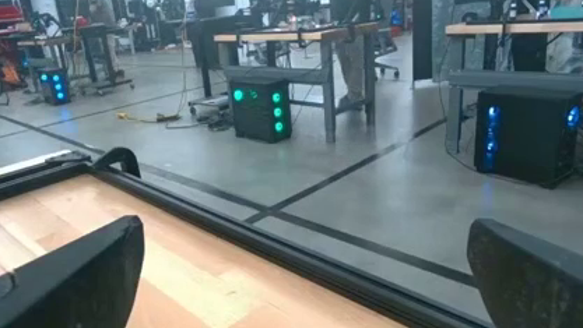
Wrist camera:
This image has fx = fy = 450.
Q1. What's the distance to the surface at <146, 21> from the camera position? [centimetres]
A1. 494.2 centimetres, roughly.

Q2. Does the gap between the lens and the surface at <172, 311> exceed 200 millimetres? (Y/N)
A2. Y

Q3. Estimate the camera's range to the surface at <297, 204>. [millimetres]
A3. The depth is 2448 millimetres.

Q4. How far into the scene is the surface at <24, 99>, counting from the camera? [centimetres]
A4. I'd estimate 507.8 centimetres.

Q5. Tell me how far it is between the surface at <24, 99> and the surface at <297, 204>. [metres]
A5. Roughly 4.199 metres in a straight line.

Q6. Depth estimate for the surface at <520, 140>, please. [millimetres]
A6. Close to 2493 millimetres.

